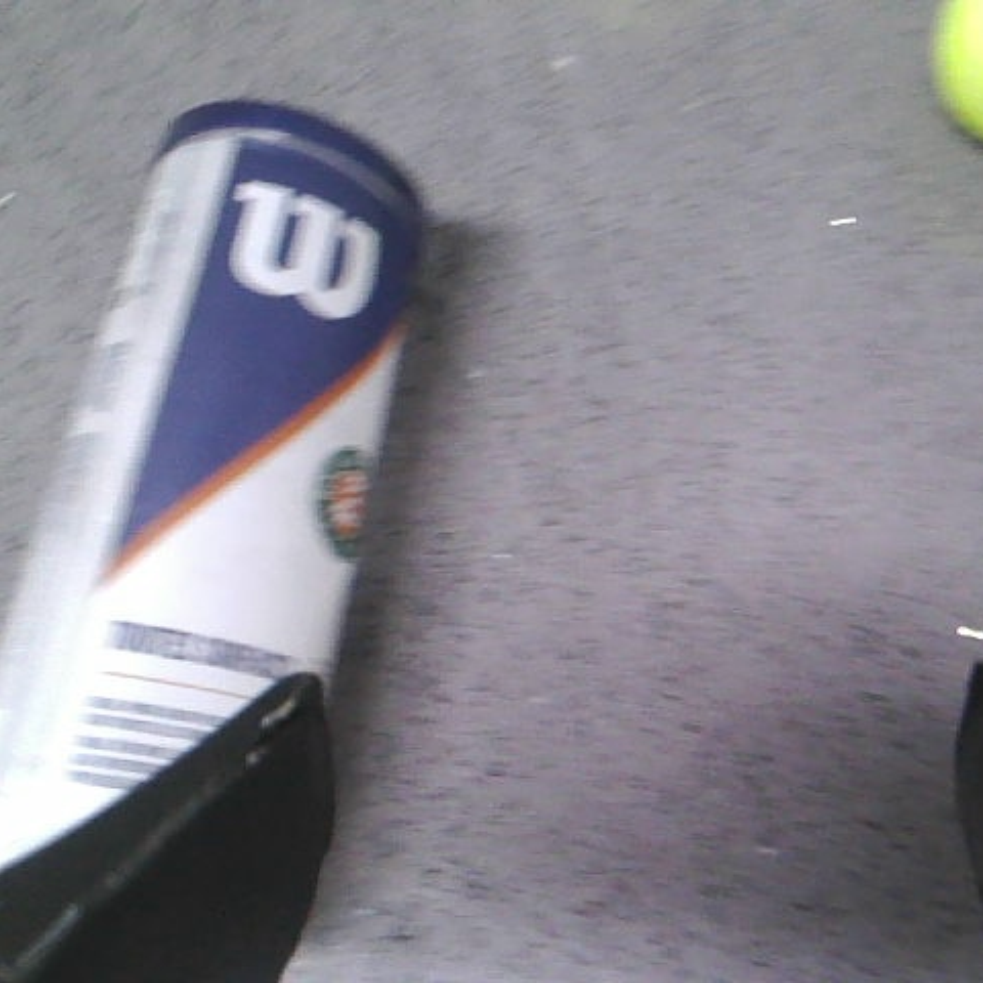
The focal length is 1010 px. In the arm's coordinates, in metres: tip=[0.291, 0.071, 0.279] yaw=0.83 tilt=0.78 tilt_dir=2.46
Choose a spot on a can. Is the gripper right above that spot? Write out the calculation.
Can: pixel (189, 574)
Spot straight below the gripper: (708, 846)
Error right in the picture ≈ -0.115 m
Error up in the picture ≈ 0.056 m
Picture right, in the arm's axes = (cos(yaw), sin(yaw)) = (cos(0.83), sin(0.83)) = (0.675, 0.738)
Picture up, in the arm's axes = (-sin(yaw), cos(yaw)) = (-0.738, 0.675)
Move = error right × picture right + error up × picture up = -0.115 × (0.675, 0.738) + 0.056 × (-0.738, 0.675) = (-0.119, -0.047) m
Target = tip + move = (0.291, 0.071) + (-0.119, -0.047) = (0.172, 0.024) m
Distance to move = √((-0.119)² + (-0.047)²) = 0.128 m
Lined up (within 0.02 m)? 0.128 ≥ 0.02, so no
